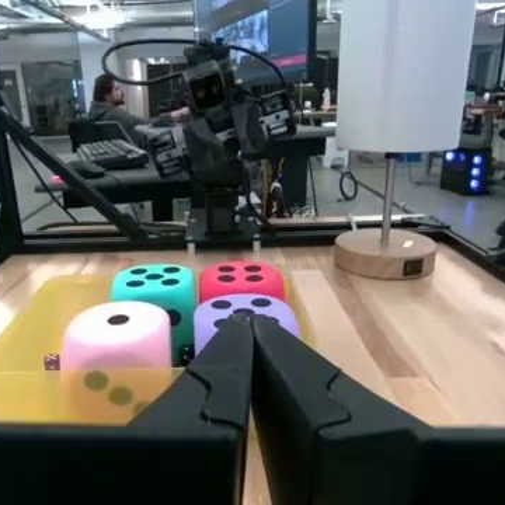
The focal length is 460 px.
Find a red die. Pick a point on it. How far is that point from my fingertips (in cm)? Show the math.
Where the fingertips would meet: pixel (250, 332), depth ~ 10.9 cm
Red die: pixel (230, 278), depth ~ 43.1 cm
Forward = object depth - fingertip depth = 43.1 - 10.9 = 32.2 cm
Right of the fingertips ~ 1.3 cm
Down from the fingertips ~ 0.4 cm
Straight-line distance = sqrt(forward**2 + right**2 + down**2) = sqrt(32.2**2 + 1.3**2 + 0.4**2) = 32.2 cm
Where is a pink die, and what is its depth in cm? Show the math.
Location: (118, 331)
Edges: (65, 335), (170, 335)
Apparent size = 170 - 65 = 105 px
True size ~ 7.7 cm
Depth = focal length * true size / apparent size = 460 * 7.7 / 105 = 33.7 cm
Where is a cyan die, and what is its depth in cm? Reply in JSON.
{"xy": [159, 285], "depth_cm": 41.6}
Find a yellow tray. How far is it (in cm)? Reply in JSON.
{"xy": [94, 397], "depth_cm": 32.7}
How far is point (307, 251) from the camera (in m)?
0.737
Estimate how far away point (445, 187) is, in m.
4.820
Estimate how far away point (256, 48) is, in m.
1.054
